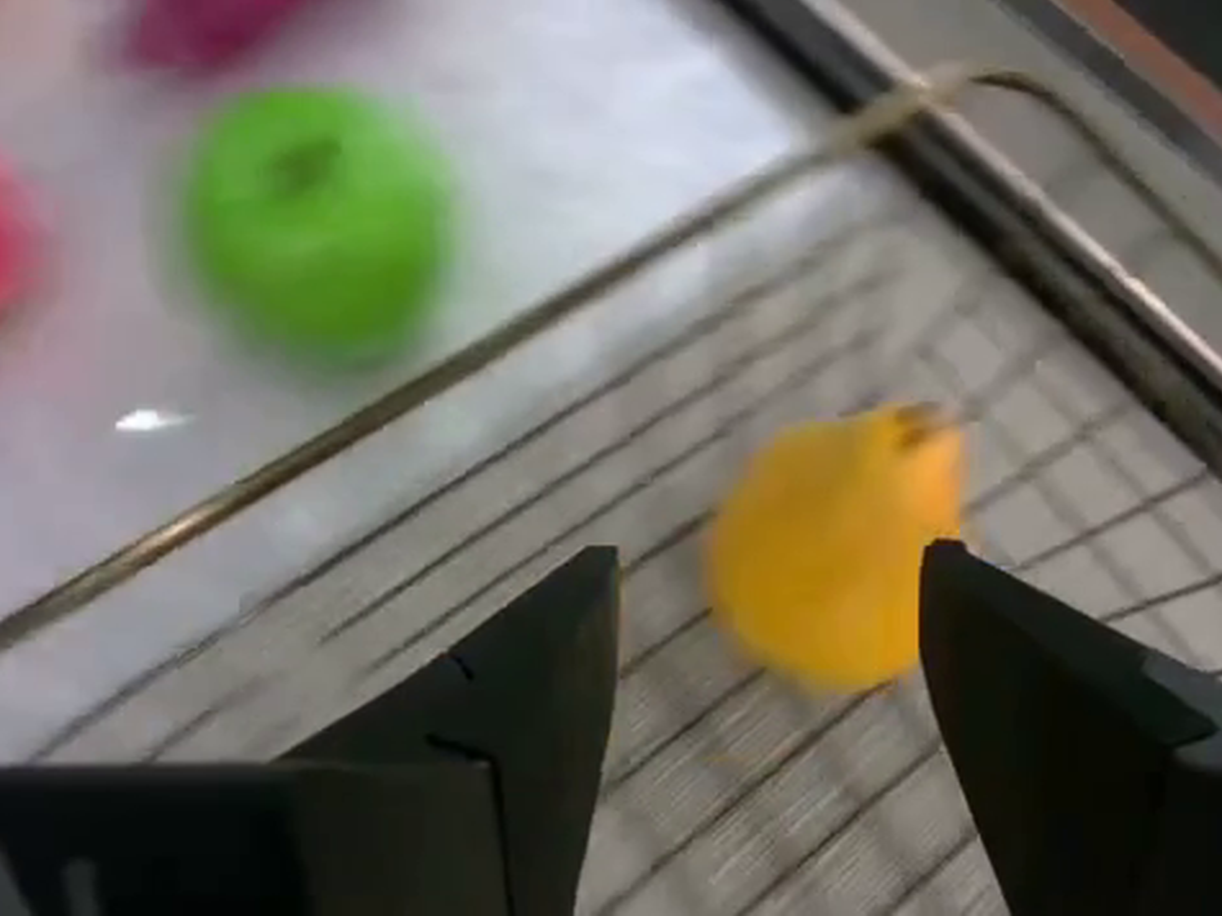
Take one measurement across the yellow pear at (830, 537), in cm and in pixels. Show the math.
Actual size ≈ 7.5 cm
Opposite edges: (787, 677), (871, 409)
Size in pixels = √((871 - 787)² + (677 - 409)²) = 281 px
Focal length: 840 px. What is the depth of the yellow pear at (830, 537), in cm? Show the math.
Distance = focal length × actual size / size in pixels = 840 × 7.5 / 281 = 22.4 cm
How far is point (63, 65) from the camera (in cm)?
31.5
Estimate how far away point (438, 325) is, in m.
0.295
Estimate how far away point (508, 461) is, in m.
0.281
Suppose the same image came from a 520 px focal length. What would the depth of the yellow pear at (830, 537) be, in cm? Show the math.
Distance = focal length × actual size / size in pixels = 520 × 7.5 / 281 = 13.9 cm
